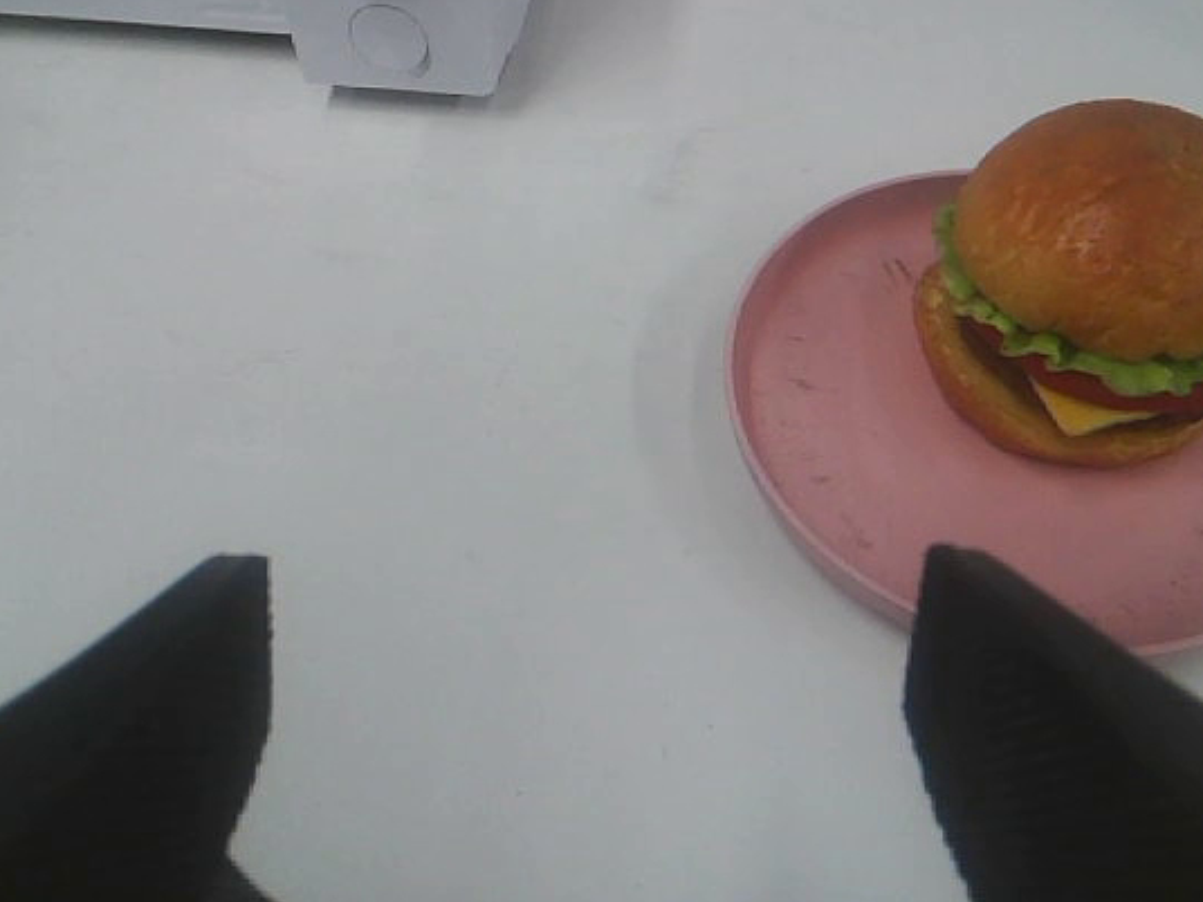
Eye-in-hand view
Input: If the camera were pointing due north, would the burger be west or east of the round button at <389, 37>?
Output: east
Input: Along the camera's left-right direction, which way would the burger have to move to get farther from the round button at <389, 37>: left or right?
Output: right
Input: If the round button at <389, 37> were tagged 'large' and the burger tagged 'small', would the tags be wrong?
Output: yes
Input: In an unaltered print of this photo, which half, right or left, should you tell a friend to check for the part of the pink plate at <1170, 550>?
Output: right
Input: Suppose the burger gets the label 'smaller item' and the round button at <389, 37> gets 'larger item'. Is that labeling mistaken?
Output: yes
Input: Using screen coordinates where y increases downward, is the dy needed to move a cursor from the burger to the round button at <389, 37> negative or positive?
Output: negative
